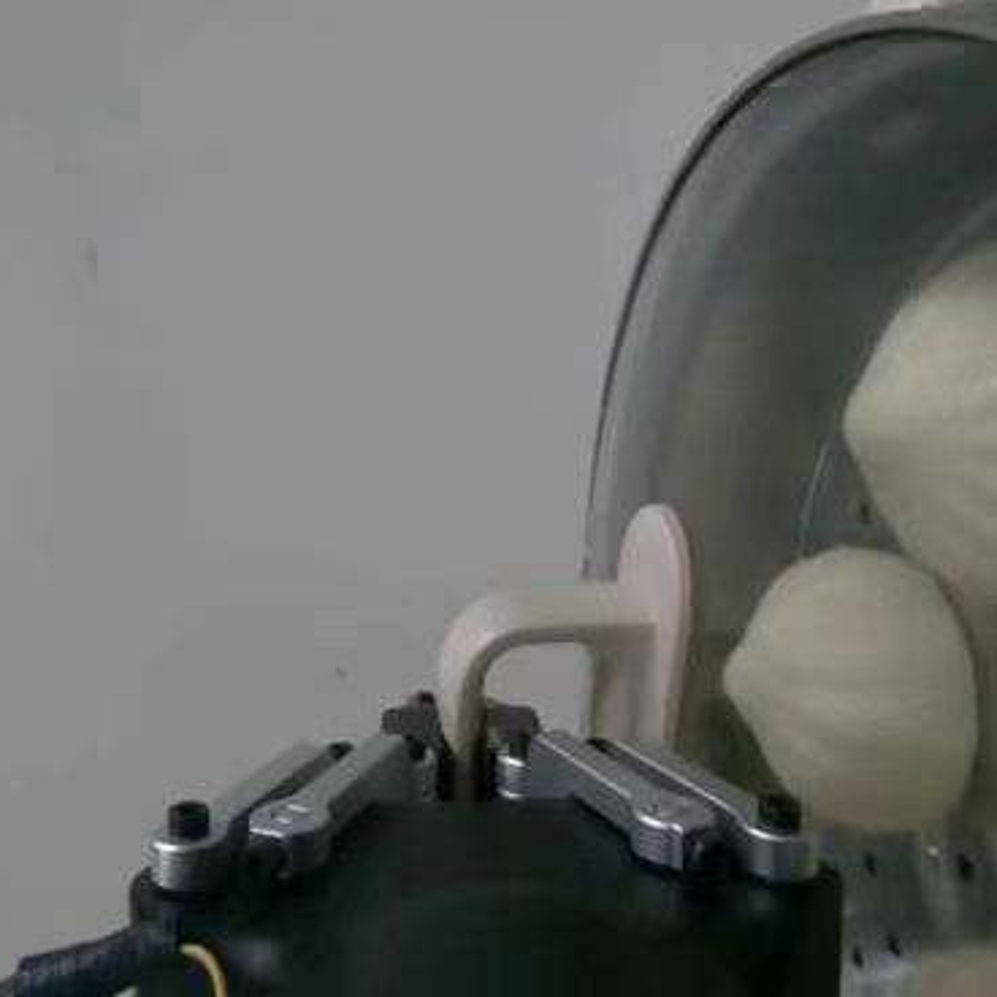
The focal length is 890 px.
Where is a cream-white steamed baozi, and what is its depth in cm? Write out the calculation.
Position in the image: (849, 665)
Edges: (765, 752), (963, 633)
Size in pixels = √((963 − 765)² + (752 − 633)²) = 231 px
True size ≈ 6.1 cm
Distance = focal length × true size ÷ size in pixels = 890 × 6.1 ÷ 231 = 23.5 cm
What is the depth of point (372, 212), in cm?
48.1
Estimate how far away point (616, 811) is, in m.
0.166
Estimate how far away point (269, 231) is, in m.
0.481
